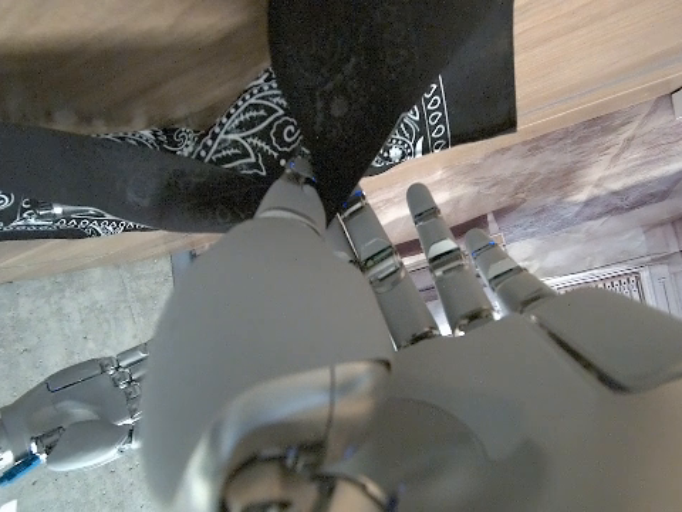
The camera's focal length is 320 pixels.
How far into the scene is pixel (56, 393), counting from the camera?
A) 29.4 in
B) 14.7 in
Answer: B
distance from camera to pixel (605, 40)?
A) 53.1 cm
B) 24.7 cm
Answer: B
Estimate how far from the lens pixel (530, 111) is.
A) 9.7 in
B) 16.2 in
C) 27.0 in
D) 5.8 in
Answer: B
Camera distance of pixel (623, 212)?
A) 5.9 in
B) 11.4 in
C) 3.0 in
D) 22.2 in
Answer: D
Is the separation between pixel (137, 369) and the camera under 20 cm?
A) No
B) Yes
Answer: A
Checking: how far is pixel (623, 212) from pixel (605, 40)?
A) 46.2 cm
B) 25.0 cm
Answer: A
